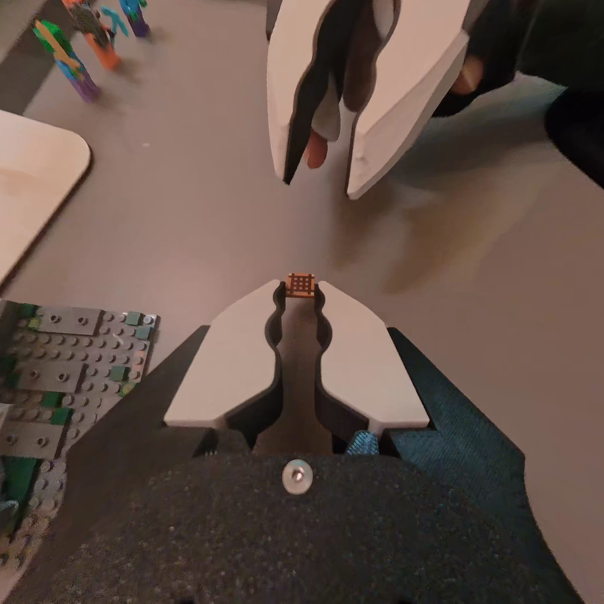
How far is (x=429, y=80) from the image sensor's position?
8.2 centimetres

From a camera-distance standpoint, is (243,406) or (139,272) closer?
(243,406)

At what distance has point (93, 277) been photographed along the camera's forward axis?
0.547 ft

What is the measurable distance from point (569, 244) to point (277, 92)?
21.9 cm

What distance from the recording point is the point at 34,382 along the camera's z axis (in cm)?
14.1

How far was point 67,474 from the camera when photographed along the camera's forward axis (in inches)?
5.10

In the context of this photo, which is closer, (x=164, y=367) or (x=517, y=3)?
(x=164, y=367)

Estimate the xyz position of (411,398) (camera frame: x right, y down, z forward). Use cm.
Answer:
(3.0, 2.6, 6.9)

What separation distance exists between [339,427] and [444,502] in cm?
2.9

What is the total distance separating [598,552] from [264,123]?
1.110ft

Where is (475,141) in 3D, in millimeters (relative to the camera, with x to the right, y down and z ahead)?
(141, -131, 206)

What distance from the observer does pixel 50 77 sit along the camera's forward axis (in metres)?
0.218

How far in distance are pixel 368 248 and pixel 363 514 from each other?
0.156 metres

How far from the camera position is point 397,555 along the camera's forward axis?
0.040m

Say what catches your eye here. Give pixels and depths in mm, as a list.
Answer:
- white board (32, 183): 182 mm

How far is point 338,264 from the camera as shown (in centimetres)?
17.3

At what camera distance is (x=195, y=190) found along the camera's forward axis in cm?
18.8

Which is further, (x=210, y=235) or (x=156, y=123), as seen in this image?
(x=156, y=123)
